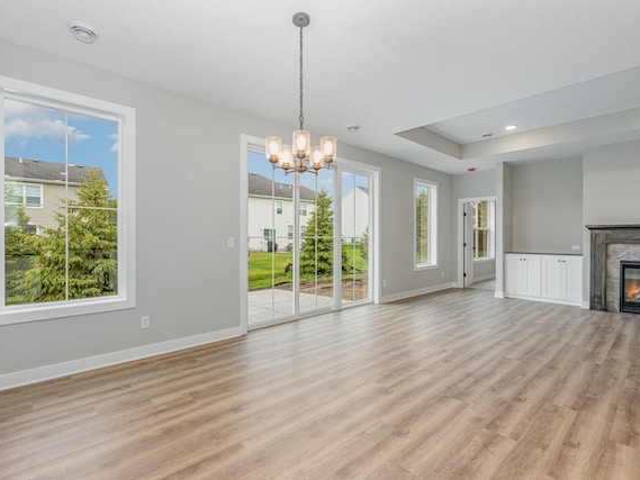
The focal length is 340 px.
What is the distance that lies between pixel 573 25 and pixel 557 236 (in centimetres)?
532

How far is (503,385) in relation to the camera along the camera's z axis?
9.36ft

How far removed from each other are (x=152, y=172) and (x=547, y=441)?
3970 mm

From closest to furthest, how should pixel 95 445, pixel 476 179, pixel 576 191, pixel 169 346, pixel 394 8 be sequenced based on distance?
pixel 95 445, pixel 394 8, pixel 169 346, pixel 576 191, pixel 476 179

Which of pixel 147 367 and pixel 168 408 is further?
pixel 147 367

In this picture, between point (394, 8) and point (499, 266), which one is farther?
point (499, 266)

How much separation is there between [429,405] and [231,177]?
3.25m

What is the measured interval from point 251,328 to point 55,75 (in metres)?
3.36

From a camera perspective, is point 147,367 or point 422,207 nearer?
point 147,367

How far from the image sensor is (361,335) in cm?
432

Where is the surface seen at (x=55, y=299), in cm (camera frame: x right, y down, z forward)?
(-242, 55, 313)

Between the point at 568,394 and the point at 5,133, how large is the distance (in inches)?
198

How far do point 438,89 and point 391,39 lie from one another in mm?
1159

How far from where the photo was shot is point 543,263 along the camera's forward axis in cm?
646

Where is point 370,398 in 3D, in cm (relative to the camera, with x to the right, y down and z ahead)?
(39, 121, 262)

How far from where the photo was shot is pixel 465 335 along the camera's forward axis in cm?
428

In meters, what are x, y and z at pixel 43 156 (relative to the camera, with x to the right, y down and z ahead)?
(-2.49, -0.75, 3.07)

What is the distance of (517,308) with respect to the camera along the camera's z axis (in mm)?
5850

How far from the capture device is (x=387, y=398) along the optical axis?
2.62m

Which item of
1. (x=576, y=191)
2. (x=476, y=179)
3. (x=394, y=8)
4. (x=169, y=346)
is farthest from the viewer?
(x=476, y=179)

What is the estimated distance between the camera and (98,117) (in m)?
3.33

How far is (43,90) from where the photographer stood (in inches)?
117

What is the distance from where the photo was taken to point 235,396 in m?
2.66
